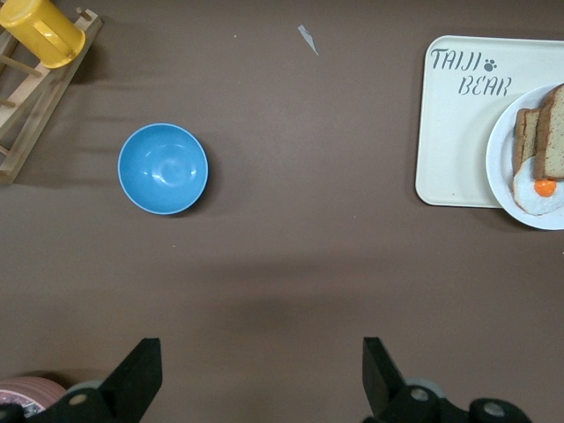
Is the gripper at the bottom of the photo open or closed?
It appears to be open.
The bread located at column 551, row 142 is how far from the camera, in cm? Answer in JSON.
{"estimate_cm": 49.5}
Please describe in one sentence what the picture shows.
The picture shows a brown surface holding a blue bowl, a wooden rack with a yellow mug, and a white tray with a plate of bread and a fried egg, with black gripper parts visible along the bottom edge.
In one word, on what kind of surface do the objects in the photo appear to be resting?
Tabletop
